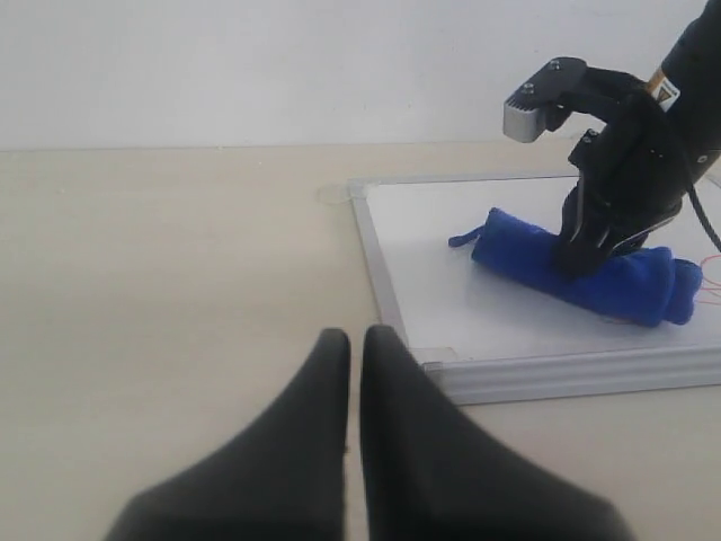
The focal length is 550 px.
Of pixel (503,165) and pixel (326,434), the shallower in depth is pixel (326,434).
From the lens, pixel (89,378) is about 37.0 cm away.
The straight-line distance between pixel (89,378) and pixel (326,434) is 34.9 cm.
From where the picture was taken, pixel (318,450) is about 6.9 cm away.
Between pixel (717,177) and pixel (635,458), the object deeper in the scene is pixel (717,177).
Measured in 3D, the distance from pixel (635,458) to pixel (717,177) is 41.1 cm.
From where the picture was taken, pixel (611,445) is about 31.8 cm away.
Taking depth into account, pixel (503,165) and pixel (318,450) are 62.0 cm apart.
